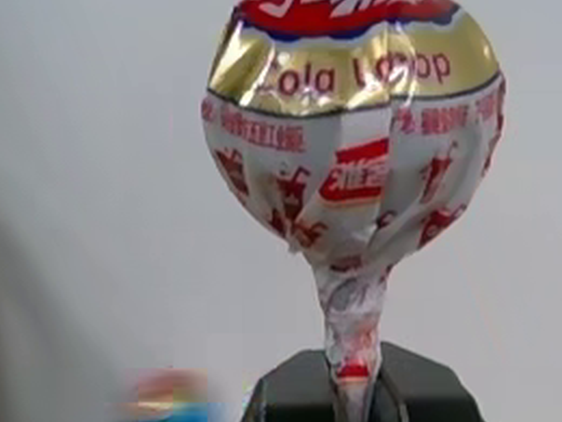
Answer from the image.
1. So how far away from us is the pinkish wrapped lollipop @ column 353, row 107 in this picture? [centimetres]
Close to 8.3 cm.
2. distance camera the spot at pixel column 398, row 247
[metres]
Around 0.089 m.
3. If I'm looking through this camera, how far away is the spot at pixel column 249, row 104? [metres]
The depth is 0.087 m.
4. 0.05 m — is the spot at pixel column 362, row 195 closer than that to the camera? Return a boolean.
False
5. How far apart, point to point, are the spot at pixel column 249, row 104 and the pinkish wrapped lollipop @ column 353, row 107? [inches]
Roughly 0.4 in.
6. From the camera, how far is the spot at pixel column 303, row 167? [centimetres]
Somewhere near 8.5 cm.
